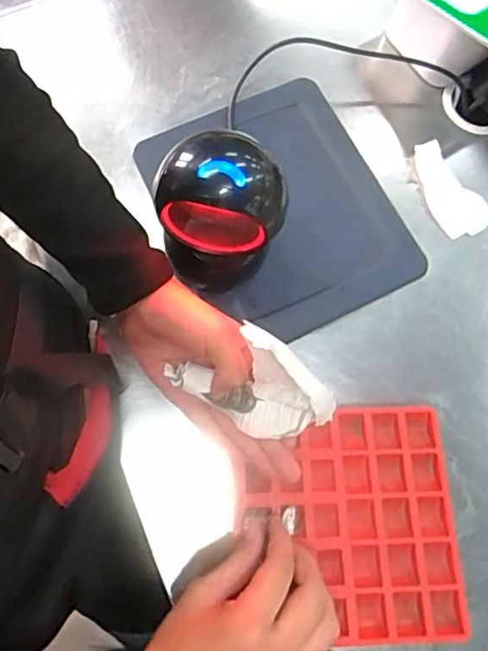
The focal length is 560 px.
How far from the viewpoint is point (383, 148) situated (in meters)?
0.53

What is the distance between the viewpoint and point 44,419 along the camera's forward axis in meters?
0.36

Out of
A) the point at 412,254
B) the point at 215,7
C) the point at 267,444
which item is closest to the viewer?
the point at 267,444

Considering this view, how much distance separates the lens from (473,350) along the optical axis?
498mm

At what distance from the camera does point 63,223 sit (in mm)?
369

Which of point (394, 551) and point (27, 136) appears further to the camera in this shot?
point (394, 551)

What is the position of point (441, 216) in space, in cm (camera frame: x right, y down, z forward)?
(18.3, -10.7, 51.3)

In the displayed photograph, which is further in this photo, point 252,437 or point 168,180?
point 252,437

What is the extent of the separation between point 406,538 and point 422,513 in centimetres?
2.1

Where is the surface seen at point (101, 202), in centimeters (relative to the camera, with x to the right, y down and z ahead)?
(-10.2, -9.1, 38.5)

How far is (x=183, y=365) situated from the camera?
1.329ft

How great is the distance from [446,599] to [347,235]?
0.28 metres

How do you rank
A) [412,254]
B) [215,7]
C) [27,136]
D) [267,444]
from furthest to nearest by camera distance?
[215,7], [412,254], [267,444], [27,136]

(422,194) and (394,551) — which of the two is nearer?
(394,551)

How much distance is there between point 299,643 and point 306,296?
0.24 metres

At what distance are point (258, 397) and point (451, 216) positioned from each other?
0.838 feet

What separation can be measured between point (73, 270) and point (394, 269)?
27.9cm

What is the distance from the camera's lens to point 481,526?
0.47m

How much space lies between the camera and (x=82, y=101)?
0.52 meters

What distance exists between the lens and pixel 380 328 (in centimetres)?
49.9

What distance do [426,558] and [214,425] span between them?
0.577 ft

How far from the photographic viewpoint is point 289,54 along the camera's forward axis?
1.750 ft

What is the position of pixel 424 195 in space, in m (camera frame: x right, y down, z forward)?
(0.169, -0.126, 0.514)
